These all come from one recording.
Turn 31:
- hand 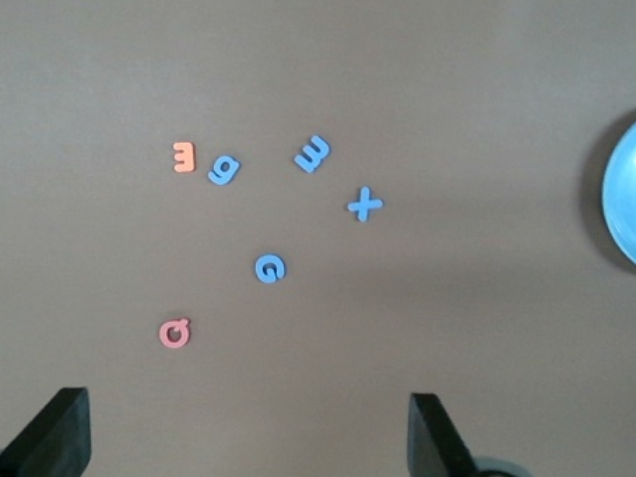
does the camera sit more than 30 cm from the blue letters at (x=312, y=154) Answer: yes
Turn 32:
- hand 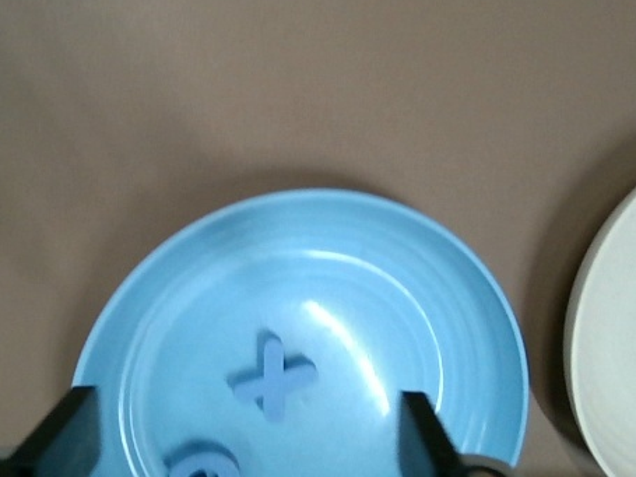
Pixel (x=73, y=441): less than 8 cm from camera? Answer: no
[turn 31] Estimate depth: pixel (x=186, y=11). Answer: 56.1 cm
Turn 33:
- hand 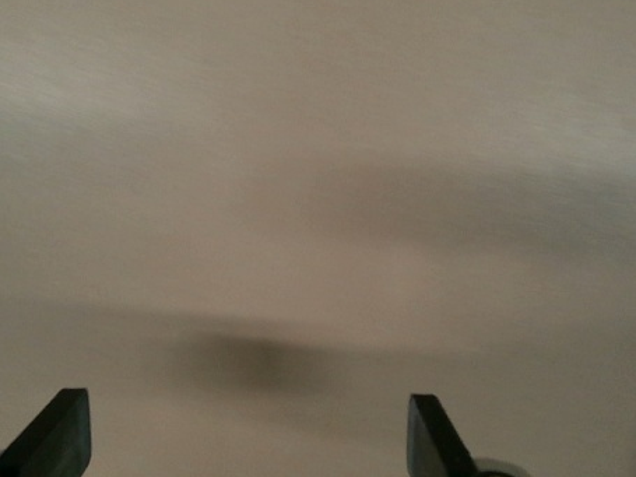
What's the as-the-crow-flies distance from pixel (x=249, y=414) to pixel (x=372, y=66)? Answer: 14.2 cm
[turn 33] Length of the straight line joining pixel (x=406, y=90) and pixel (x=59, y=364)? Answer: 17.1 cm
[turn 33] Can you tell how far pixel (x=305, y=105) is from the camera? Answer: 19.8 cm
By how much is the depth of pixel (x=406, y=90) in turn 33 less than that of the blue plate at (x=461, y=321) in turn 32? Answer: 5.3 cm
